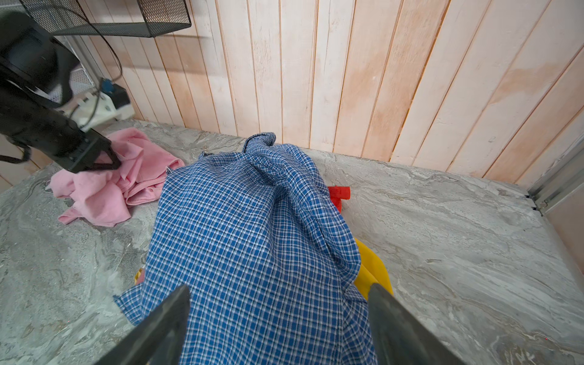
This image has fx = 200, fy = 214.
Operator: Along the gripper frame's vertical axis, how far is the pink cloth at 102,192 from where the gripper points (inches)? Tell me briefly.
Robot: Move 4.2 inches down.
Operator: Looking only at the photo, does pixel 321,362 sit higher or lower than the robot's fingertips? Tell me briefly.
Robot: In the photo, pixel 321,362 appears lower than the robot's fingertips.
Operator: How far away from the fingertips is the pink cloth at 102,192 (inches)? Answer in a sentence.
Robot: The distance separating the pink cloth at 102,192 from the fingertips is 17.6 inches.
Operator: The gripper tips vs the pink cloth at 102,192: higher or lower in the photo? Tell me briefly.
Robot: The gripper tips are lower in the photo.
